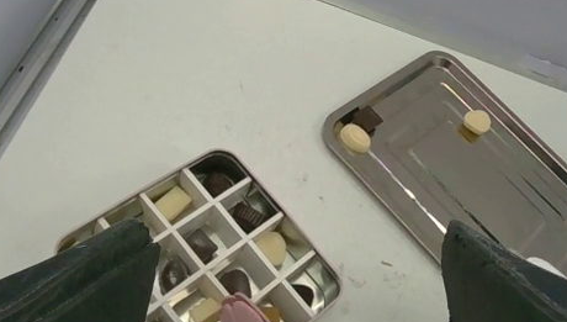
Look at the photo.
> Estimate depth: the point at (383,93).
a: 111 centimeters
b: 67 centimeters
b
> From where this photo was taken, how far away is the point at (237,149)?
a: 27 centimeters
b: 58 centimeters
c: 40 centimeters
b
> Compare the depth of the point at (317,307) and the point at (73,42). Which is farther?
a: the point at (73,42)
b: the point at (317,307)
a
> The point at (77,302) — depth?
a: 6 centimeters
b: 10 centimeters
b
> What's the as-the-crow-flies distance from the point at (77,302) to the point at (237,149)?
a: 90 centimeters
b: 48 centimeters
b
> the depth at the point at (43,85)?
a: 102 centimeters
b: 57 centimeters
b
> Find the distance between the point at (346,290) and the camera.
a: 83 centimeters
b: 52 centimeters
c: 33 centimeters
b
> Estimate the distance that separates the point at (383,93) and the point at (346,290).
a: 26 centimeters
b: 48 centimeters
a
